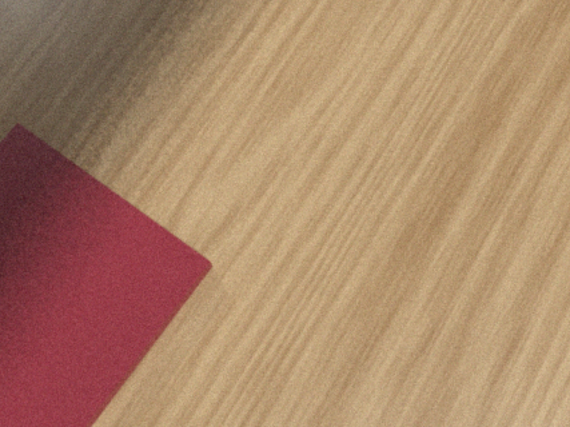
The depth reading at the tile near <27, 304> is 22.9 centimeters.
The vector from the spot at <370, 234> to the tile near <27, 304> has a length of 10.2 centimeters.
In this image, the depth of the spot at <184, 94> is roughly 25.5 centimeters.
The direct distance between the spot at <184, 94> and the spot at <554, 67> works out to 11.8 centimeters.
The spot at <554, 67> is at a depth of 25.5 centimeters.
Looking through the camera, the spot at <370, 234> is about 24.0 centimeters away.
